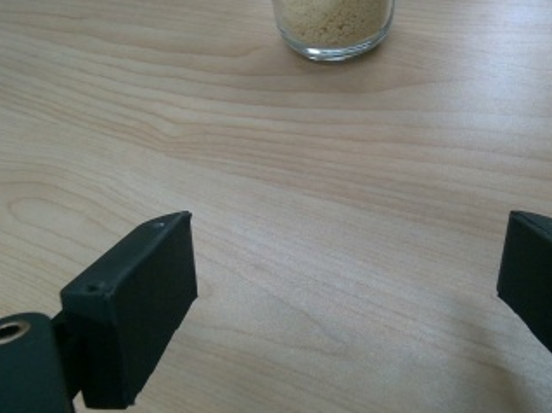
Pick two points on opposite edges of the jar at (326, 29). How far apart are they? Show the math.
Physical span ≈ 5.2 cm
Edges: (281, 29), (388, 29)
Span in pixels = 388 - 281 = 107 px
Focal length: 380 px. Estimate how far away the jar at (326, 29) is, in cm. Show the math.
Depth = focal length * physical span / span in pixels = 380 * 5.2 / 107 = 18.5 cm
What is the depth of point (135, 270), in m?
0.07
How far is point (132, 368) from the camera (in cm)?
6.6
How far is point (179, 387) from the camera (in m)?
0.11
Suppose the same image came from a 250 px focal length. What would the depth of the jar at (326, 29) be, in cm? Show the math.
Depth = focal length * physical span / span in pixels = 250 * 5.2 / 107 = 12.1 cm
